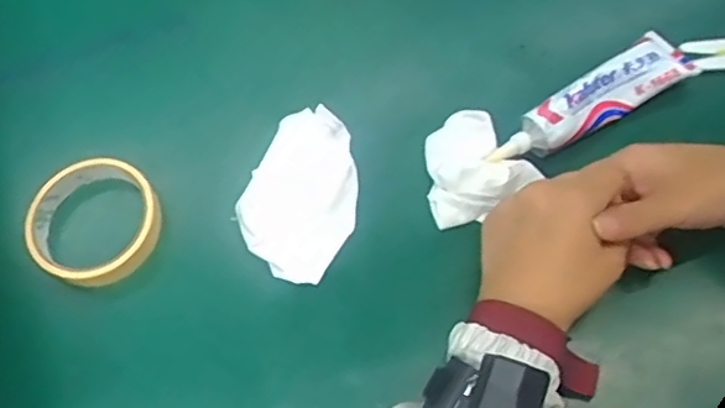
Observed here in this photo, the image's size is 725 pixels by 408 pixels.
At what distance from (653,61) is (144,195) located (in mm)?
371

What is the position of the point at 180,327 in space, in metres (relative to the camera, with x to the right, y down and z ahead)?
(-0.123, 0.083, 0.483)

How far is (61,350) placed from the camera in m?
0.49

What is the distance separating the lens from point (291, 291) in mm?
471

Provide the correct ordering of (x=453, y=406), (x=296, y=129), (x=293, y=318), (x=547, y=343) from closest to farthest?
(x=453, y=406) < (x=547, y=343) < (x=293, y=318) < (x=296, y=129)

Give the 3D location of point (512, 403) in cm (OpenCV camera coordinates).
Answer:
(7.0, 9.4, 33.4)

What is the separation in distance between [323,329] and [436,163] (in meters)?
0.13

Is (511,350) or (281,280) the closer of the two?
(511,350)

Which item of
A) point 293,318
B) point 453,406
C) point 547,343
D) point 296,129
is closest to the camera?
point 453,406

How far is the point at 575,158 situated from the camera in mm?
494

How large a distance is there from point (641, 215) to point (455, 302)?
126 mm

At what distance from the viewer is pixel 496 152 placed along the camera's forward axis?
484 mm

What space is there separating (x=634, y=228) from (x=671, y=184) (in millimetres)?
34

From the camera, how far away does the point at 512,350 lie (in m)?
0.38

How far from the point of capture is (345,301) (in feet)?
1.52

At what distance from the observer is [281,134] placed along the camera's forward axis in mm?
514

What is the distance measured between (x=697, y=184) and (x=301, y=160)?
255 mm

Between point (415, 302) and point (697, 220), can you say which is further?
point (415, 302)

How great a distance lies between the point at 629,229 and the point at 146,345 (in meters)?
0.32

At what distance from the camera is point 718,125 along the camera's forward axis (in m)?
0.52

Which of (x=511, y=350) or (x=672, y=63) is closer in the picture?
(x=511, y=350)

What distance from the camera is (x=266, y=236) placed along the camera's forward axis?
47.7 centimetres

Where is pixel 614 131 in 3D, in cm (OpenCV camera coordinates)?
(17.9, -5.1, 50.7)
